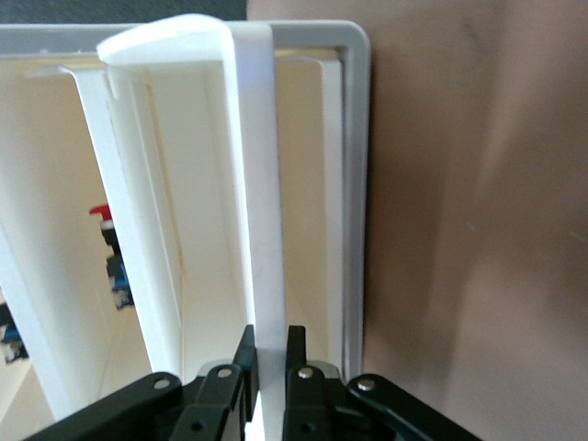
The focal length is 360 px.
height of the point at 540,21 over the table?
0.0 cm
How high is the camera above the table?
11.2 cm
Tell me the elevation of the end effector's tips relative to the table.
8.9 cm
